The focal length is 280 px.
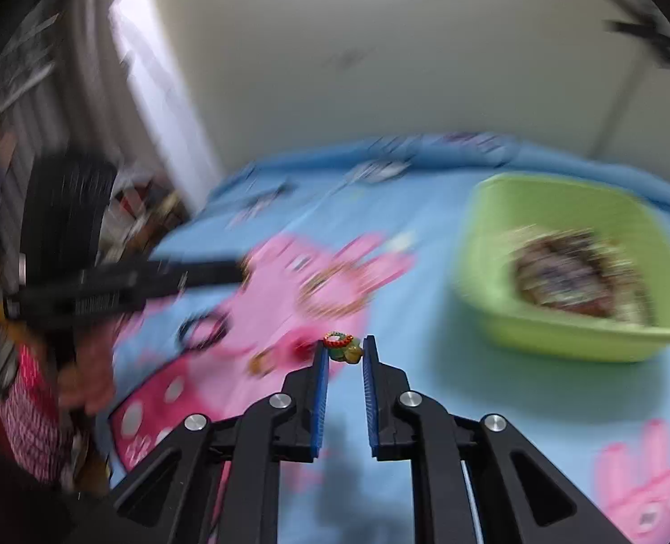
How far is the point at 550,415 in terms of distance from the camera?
9.9cm

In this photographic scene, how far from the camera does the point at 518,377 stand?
124 mm

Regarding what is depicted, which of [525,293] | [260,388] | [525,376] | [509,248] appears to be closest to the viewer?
[525,376]

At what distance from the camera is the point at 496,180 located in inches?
8.18

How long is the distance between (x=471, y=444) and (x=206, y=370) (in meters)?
0.218

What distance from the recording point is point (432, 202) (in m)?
0.307

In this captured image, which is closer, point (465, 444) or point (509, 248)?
point (465, 444)

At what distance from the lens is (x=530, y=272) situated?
0.535 ft

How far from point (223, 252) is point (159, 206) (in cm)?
51.6

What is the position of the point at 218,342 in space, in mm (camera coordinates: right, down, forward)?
(-110, 65, 235)

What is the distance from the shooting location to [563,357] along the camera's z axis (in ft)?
0.387

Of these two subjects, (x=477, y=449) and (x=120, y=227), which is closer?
(x=477, y=449)

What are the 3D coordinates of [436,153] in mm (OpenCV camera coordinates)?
(146, -174, 358)

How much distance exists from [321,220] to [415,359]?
240 mm

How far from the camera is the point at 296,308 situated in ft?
0.783

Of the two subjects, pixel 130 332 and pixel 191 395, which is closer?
pixel 191 395

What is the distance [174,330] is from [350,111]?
0.433m

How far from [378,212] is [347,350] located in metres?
0.240

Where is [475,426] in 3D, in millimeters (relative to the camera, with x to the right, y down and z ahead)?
(41, 45, 64)

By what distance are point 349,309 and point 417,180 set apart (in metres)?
0.247

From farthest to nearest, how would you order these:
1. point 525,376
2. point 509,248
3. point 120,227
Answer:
point 120,227, point 509,248, point 525,376

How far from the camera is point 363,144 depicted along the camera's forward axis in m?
0.445

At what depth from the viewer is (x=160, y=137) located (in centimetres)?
61.3
